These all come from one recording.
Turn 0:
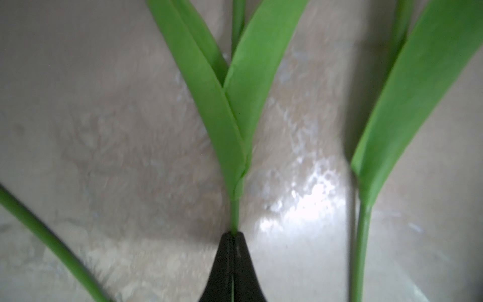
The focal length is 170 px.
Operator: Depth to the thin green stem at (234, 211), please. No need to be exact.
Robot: 9cm
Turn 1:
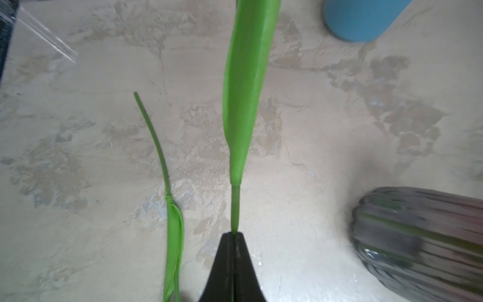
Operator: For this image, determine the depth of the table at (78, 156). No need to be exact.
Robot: 24cm
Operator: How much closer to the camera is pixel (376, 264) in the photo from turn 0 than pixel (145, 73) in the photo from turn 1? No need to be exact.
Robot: 17cm
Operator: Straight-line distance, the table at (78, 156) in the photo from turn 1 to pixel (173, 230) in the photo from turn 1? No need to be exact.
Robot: 17cm
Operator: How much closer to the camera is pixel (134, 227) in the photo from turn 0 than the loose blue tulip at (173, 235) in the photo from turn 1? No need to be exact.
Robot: 10cm
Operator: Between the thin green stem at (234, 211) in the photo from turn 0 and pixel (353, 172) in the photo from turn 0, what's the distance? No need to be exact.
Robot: 6cm
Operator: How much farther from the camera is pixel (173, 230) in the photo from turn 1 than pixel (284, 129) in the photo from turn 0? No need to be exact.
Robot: 12cm
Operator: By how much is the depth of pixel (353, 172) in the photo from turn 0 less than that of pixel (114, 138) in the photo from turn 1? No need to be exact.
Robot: 16cm
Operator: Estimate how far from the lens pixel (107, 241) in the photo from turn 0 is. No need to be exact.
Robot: 10cm
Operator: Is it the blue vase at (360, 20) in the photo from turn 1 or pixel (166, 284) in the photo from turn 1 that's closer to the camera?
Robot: pixel (166, 284) in the photo from turn 1
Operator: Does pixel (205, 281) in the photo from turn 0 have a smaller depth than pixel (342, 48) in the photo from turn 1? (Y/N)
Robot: Y
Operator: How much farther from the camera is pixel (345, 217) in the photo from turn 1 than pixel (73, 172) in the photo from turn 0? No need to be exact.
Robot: 12cm
